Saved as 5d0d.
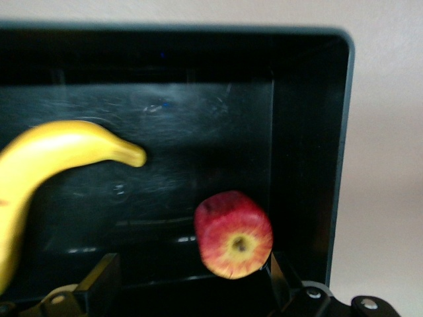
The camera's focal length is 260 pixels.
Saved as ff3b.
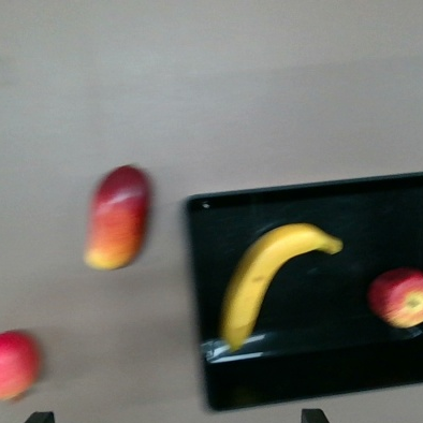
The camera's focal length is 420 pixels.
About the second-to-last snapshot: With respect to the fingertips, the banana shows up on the left side of the frame.
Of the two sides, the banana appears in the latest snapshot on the right.
